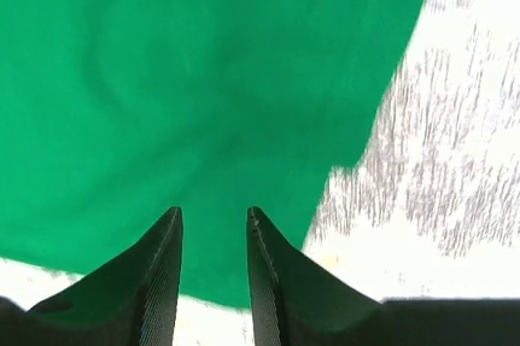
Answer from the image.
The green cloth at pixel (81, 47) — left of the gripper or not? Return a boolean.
True

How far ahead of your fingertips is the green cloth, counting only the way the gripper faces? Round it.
Around 8cm forward.

